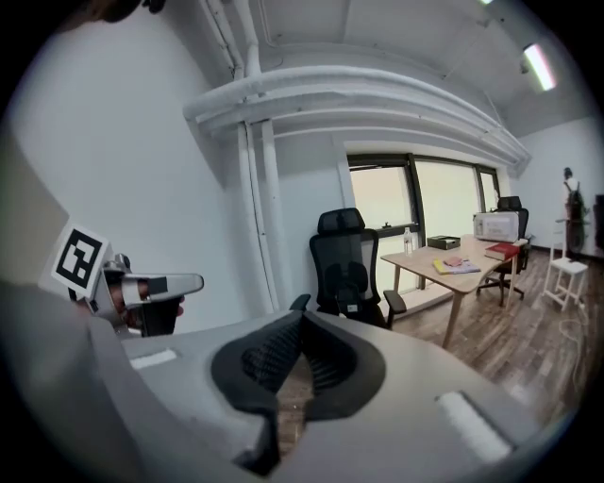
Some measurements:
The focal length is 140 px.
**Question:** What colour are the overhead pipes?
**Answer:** White

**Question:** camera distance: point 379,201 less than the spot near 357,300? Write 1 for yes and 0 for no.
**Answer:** 0

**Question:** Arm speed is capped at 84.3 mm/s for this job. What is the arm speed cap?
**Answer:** 84.3 mm/s

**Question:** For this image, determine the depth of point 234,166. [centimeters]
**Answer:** 114.0

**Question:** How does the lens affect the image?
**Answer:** It is a wide fisheye view with curved lines and dark, rounded corners.

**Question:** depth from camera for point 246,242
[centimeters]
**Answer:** 120.1

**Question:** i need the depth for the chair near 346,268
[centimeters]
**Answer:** 103.1

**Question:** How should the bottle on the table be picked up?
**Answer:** Grip its sides gently and keep it upright

